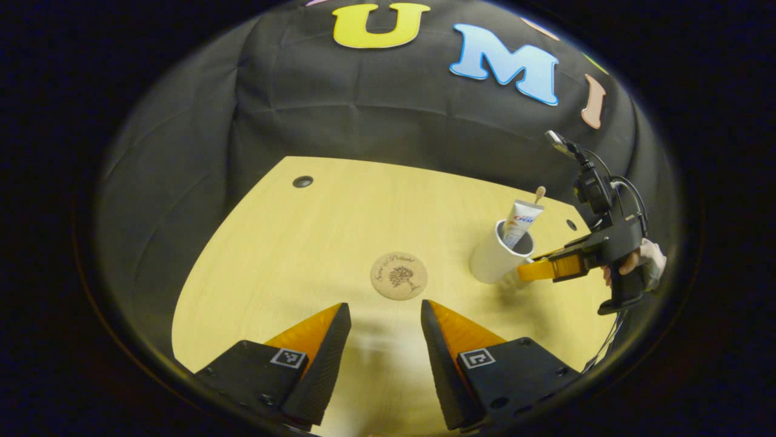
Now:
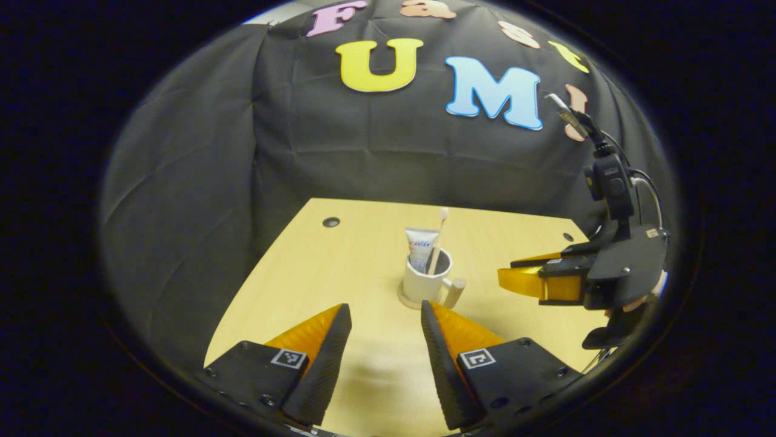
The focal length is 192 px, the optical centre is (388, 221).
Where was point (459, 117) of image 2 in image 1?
[464, 78]
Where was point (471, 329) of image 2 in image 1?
on the gripper
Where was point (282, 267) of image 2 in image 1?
[240, 236]
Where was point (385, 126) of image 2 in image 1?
[377, 80]
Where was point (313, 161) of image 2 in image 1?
[293, 118]
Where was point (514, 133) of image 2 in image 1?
[526, 104]
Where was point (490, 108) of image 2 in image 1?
[501, 75]
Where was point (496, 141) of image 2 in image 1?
[505, 109]
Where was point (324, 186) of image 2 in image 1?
[302, 143]
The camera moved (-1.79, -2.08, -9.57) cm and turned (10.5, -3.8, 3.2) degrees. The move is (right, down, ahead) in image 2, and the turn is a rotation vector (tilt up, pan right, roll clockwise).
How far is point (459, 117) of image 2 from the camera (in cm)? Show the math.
In image 1: (464, 78)
Lens distortion: too large to triangulate
Depth by eye: about 61.3 cm
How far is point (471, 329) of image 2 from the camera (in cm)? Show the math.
In image 1: it moves with the camera, so can't triangulate
Depth by eye: about 9.7 cm
